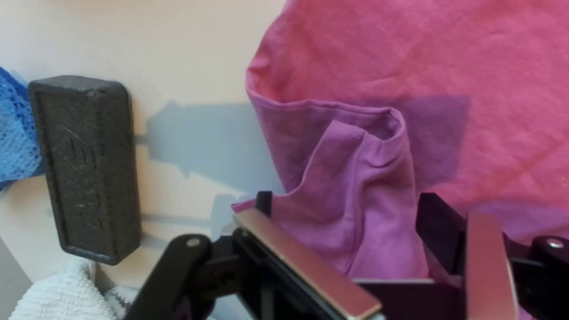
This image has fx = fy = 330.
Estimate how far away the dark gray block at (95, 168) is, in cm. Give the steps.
Real size: about 5.7 cm
Edges: (46, 178), (135, 161)
Size in the image = sqrt((135 - 46)^2 + (178 - 161)^2) = 91 px
Depth = focal length * real size / size in the image = 330 * 5.7 / 91 = 20.7 cm
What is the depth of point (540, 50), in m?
0.143
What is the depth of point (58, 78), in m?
0.206
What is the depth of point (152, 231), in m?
0.252
